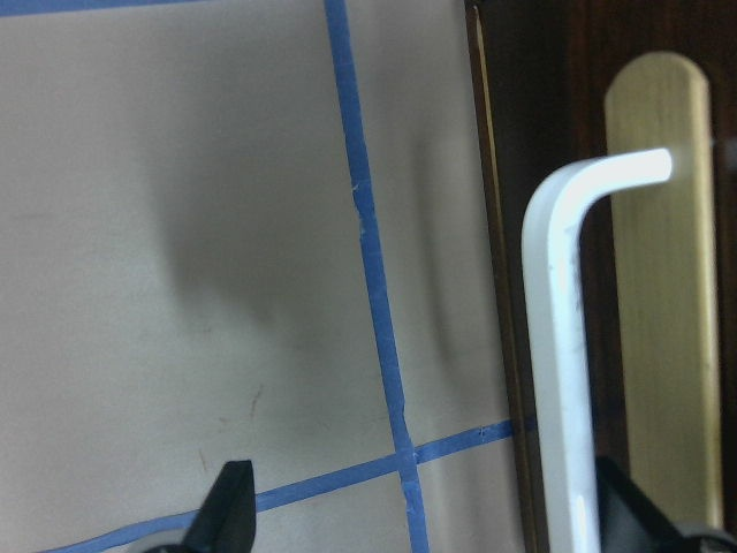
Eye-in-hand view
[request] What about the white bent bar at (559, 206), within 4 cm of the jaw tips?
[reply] no
